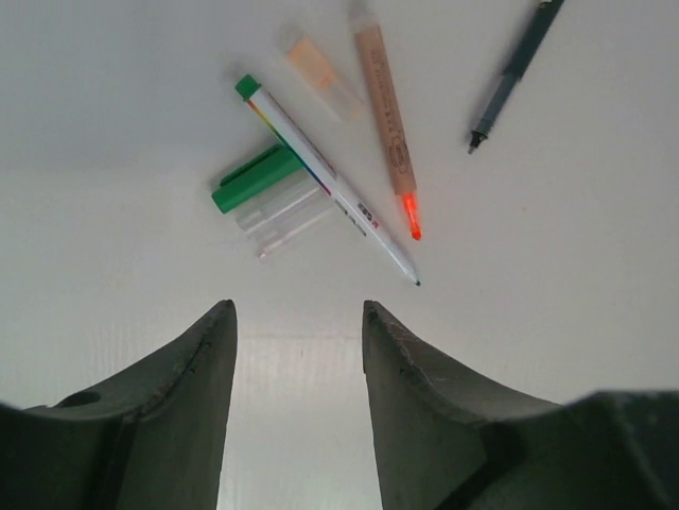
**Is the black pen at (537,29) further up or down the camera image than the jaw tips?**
up

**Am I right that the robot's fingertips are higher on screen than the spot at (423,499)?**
yes

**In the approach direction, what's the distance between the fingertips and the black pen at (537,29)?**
about 13.8 centimeters

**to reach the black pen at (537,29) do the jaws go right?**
yes

